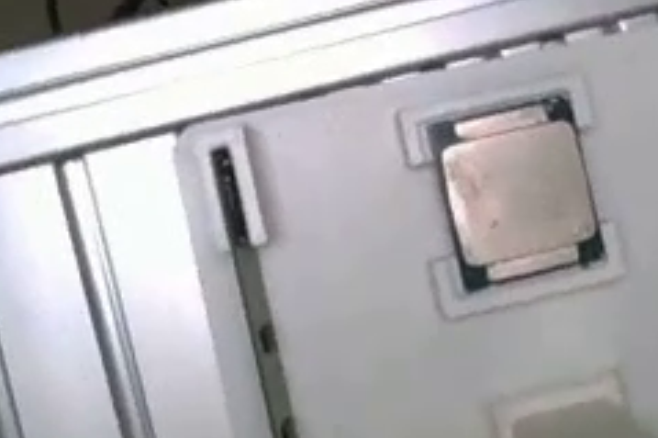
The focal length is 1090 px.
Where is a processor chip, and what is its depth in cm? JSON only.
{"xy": [510, 163], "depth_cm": 32.9}
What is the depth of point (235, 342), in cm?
33.9
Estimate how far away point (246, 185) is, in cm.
31.4
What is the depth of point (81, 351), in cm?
34.2
